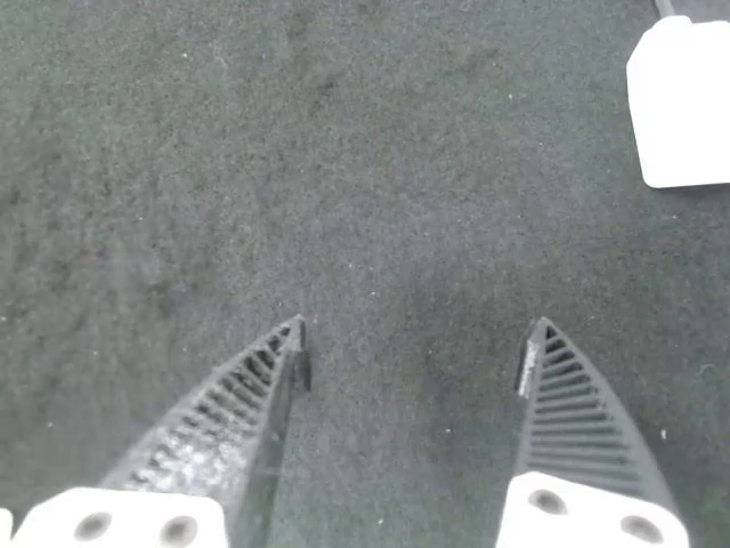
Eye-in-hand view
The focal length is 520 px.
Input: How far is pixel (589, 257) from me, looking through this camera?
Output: 16.3cm
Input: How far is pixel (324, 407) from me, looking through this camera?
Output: 16.0cm
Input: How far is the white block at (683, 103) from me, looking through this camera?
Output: 15.9cm
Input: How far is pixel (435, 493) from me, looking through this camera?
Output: 15.0cm
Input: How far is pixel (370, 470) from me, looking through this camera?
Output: 15.4cm
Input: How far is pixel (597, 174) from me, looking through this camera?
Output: 17.0cm
